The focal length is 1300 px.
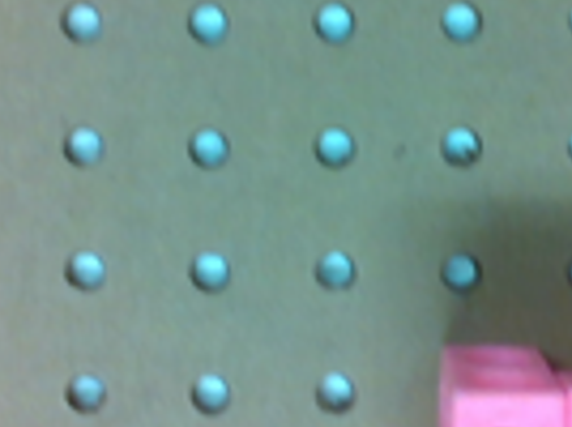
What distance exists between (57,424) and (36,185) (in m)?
0.048

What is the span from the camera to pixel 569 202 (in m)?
0.257

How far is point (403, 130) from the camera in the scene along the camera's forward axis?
258 millimetres

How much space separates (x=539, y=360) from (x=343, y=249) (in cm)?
4.4

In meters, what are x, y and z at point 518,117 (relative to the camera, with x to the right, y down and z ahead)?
(0.046, -0.019, 0.256)

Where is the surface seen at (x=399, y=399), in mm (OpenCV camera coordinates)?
(23, 37, 264)

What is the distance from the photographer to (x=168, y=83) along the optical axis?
0.261 m

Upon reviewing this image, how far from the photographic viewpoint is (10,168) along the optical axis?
26.5 cm

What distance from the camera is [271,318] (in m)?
0.264

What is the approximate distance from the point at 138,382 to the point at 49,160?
0.157ft

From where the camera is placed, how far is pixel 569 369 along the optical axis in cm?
26.1

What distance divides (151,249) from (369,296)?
45mm

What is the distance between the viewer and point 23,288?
0.268 m

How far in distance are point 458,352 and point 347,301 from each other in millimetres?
24

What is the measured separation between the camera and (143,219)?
26.4cm

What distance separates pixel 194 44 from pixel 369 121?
0.038 metres

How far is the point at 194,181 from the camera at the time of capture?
263 millimetres

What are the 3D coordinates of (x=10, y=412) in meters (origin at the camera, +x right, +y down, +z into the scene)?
(-0.055, 0.040, 0.270)
